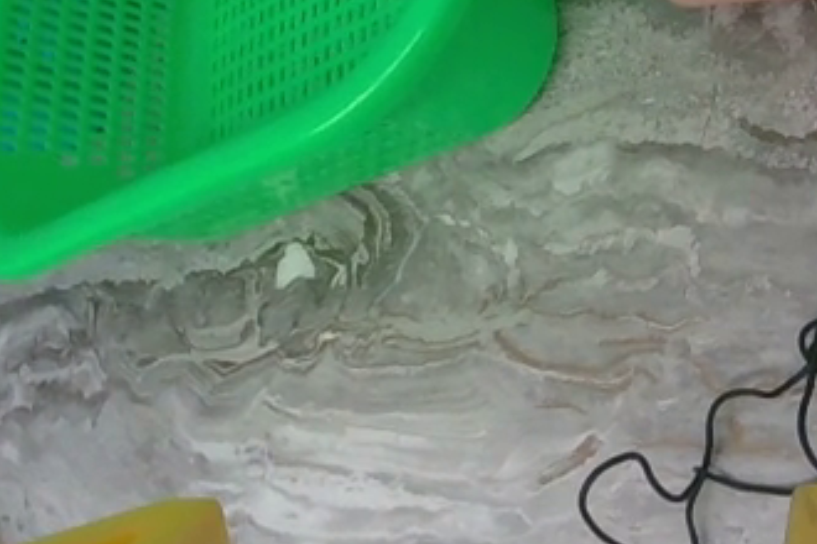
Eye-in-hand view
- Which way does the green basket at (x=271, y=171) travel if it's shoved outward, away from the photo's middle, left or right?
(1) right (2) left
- (2)
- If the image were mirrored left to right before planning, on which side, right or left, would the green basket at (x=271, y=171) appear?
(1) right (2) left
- (1)
